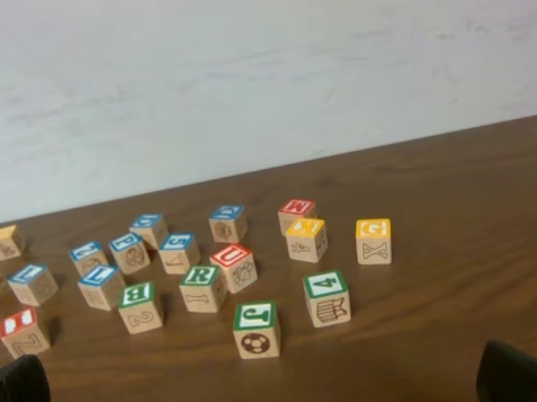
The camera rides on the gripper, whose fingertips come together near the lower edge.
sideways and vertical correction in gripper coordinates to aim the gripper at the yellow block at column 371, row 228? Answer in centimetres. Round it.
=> Right: 11 cm, down: 8 cm
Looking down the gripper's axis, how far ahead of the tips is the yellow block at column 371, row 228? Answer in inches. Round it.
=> 11 in
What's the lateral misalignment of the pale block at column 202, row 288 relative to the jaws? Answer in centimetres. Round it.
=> Left: 4 cm
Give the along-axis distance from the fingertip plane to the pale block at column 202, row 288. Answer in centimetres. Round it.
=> 24 cm
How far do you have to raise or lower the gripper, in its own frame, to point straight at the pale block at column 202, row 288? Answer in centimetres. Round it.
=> Down: 12 cm
